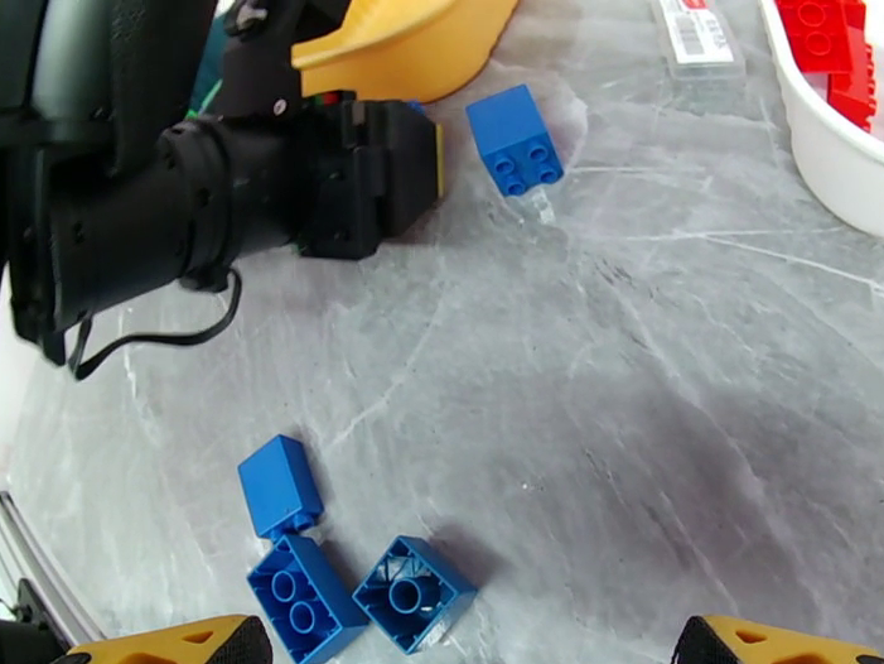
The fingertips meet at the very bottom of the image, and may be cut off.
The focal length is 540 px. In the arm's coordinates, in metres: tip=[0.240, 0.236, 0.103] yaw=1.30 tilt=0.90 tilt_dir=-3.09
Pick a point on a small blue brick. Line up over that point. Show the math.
Small blue brick: pixel (278, 484)
Where the gripper would land: (578, 613)
Error right in the image ≈ -0.127 m
Error up in the image ≈ 0.053 m
Image right, in the arm's axes = (cos(yaw), sin(yaw)) = (cos(1.30), sin(1.30)) = (0.267, 0.964)
Image up, in the arm's axes = (-sin(yaw), cos(yaw)) = (-0.964, 0.267)
Move = error right · image right + error up · image up = -0.127 · (0.267, 0.964) + 0.053 · (-0.964, 0.267) = (-0.085, -0.108) m
Goal = tip + move = (0.240, 0.236) + (-0.085, -0.108) = (0.155, 0.128) m
Length of the move = √((-0.085)² + (-0.108)²) = 0.137 m
Lined up before moving (within 0.02 m)? 0.137 ≥ 0.02, so no
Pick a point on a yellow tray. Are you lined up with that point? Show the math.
Yellow tray: pixel (397, 49)
Where the gripper would land: (578, 613)
Error right in the image ≈ -0.055 m
Error up in the image ≈ 0.260 m
Image right, in the arm's axes = (cos(yaw), sin(yaw)) = (cos(1.30), sin(1.30)) = (0.267, 0.964)
Image up, in the arm's axes = (-sin(yaw), cos(yaw)) = (-0.964, 0.267)
Move = error right · image right + error up · image up = -0.055 · (0.267, 0.964) + 0.260 · (-0.964, 0.267) = (-0.265, 0.016) m
Goal = tip + move = (0.240, 0.236) + (-0.265, 0.016) = (-0.025, 0.252) m
Length of the move = √((-0.265)² + 0.016²) = 0.265 m
Lined up (within 0.02 m)? 0.265 ≥ 0.02, so no
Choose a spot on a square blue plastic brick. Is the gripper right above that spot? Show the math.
Square blue plastic brick: pixel (516, 148)
Where the gripper would land: (578, 613)
Error right in the image ≈ -0.004 m
Error up in the image ≈ 0.184 m
Image right, in the arm's axes = (cos(yaw), sin(yaw)) = (cos(1.30), sin(1.30)) = (0.267, 0.964)
Image up, in the arm's axes = (-sin(yaw), cos(yaw)) = (-0.964, 0.267)
Move = error right · image right + error up · image up = -0.004 · (0.267, 0.964) + 0.184 · (-0.964, 0.267) = (-0.178, 0.045) m
Goal = tip + move = (0.240, 0.236) + (-0.178, 0.045) = (0.062, 0.281) m
Length of the move = √((-0.178)² + 0.045²) = 0.184 m
Lined up (within 0.02 m)? 0.184 ≥ 0.02, so no
